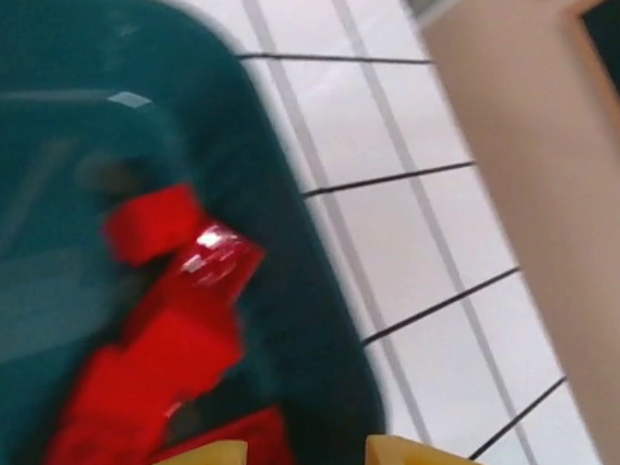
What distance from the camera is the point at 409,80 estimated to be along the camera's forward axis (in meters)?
0.509

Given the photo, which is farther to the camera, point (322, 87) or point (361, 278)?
point (322, 87)

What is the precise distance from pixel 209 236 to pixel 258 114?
2.50 inches

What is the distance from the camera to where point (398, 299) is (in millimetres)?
402

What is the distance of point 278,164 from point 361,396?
11.5 centimetres

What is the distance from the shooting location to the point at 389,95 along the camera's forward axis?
1.581 ft

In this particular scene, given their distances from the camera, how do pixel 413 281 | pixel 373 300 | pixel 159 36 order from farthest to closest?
1. pixel 413 281
2. pixel 373 300
3. pixel 159 36

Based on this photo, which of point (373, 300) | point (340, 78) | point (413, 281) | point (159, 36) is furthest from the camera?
point (340, 78)

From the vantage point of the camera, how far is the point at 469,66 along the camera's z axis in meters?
0.581

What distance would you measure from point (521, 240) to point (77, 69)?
1.420 ft

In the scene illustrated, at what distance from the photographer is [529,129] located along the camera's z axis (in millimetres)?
552

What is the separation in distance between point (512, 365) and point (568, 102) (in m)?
0.236

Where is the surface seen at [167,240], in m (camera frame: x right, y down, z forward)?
(-0.064, 0.004, 0.267)

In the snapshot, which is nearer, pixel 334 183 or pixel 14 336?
pixel 14 336

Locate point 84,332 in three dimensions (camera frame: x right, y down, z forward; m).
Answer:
(-0.098, 0.044, 0.255)

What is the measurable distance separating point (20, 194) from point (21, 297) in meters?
0.047

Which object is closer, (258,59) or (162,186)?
(162,186)

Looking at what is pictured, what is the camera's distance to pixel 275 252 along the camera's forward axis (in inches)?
11.59

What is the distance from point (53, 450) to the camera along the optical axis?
21.6 centimetres

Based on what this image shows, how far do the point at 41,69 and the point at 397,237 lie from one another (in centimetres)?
25.4

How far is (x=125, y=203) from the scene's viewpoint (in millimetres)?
289

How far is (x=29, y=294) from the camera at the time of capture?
245 millimetres

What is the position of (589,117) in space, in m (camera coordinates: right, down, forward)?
(0.239, -0.098, 0.516)
